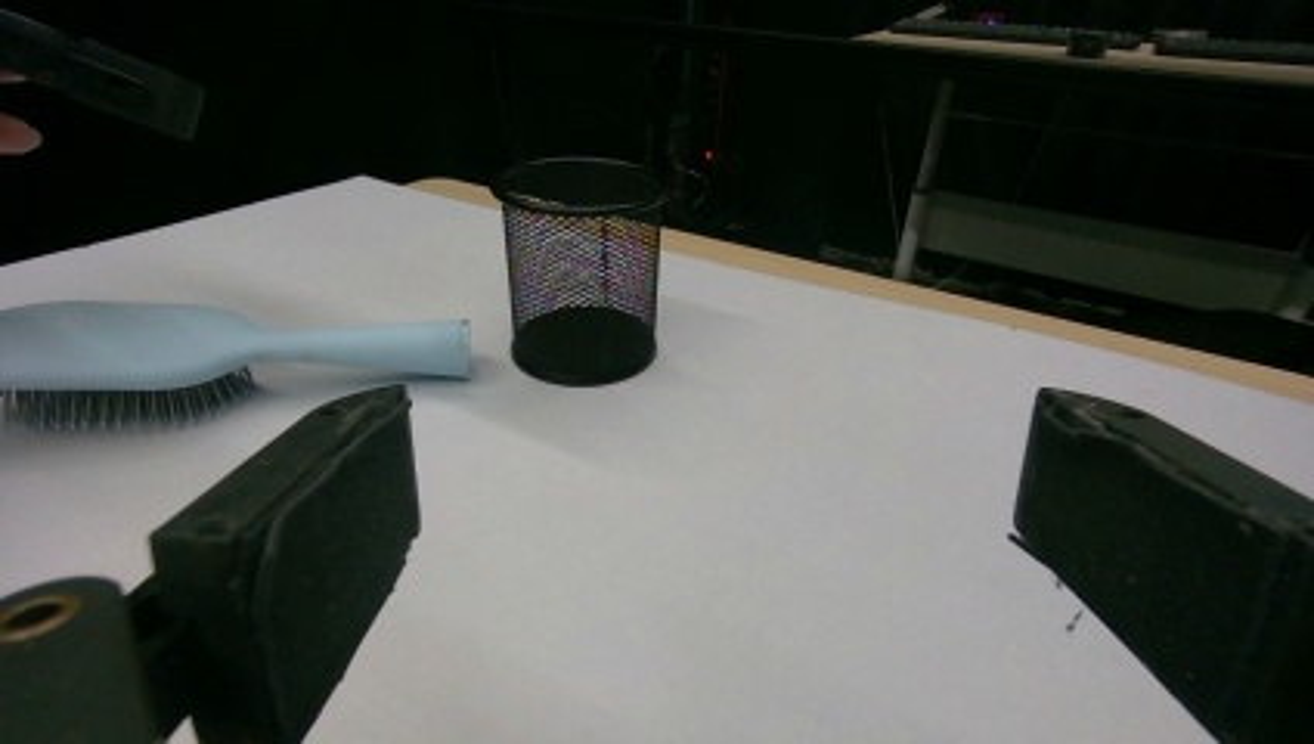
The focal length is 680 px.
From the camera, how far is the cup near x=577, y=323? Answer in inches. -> About 13.3 in.
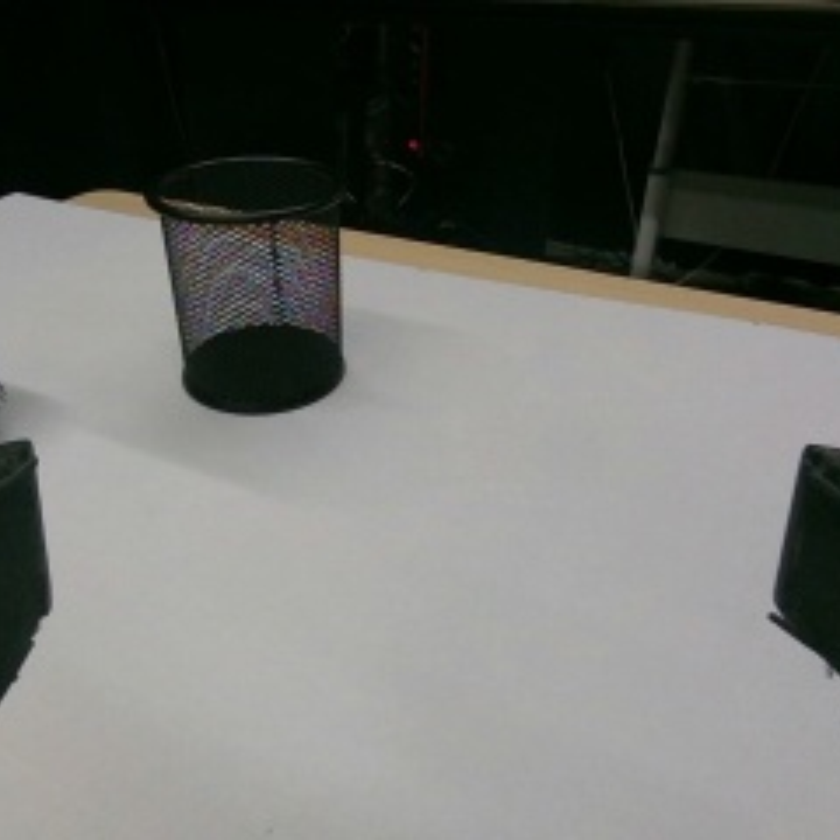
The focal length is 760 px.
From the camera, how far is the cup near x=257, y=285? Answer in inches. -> About 12.8 in.
